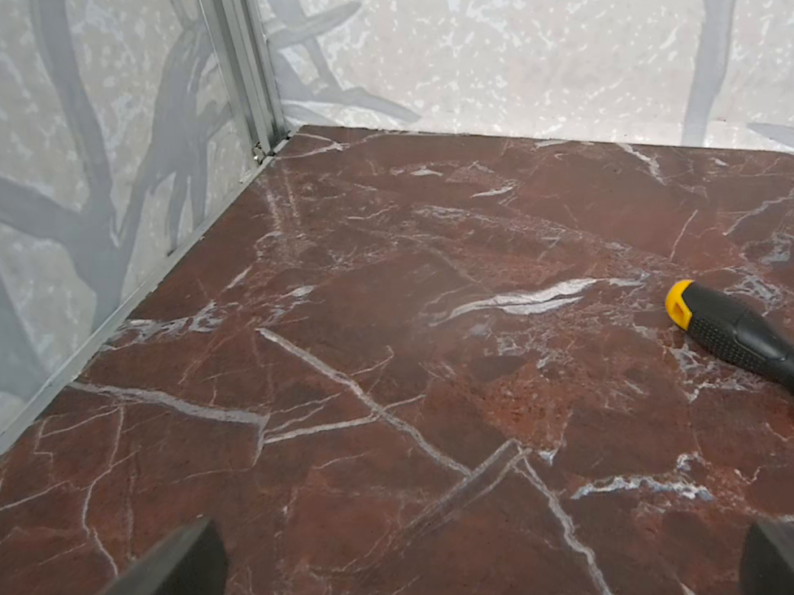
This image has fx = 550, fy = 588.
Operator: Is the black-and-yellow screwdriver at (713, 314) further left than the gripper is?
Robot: No.
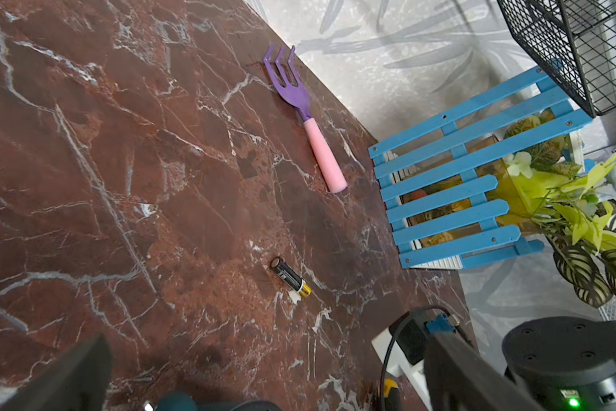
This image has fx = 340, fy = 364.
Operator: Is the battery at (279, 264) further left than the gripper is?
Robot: No.
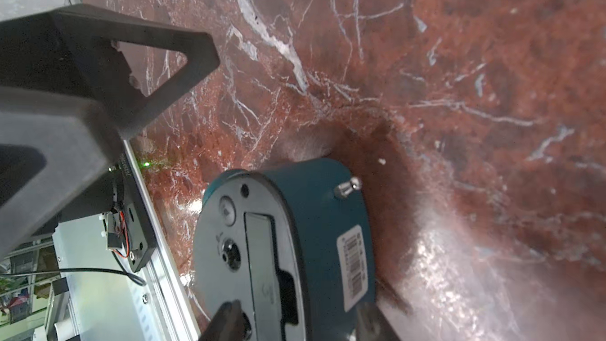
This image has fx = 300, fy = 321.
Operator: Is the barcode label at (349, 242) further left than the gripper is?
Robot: No.
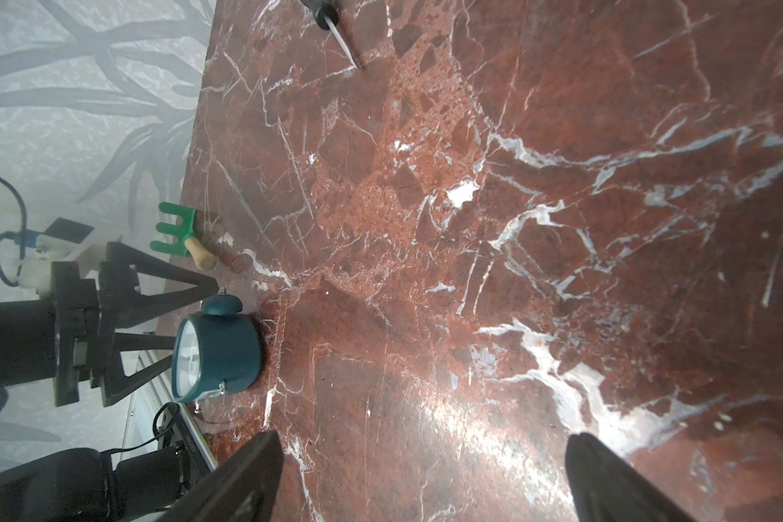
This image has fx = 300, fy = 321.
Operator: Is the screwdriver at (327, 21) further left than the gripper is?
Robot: Yes.
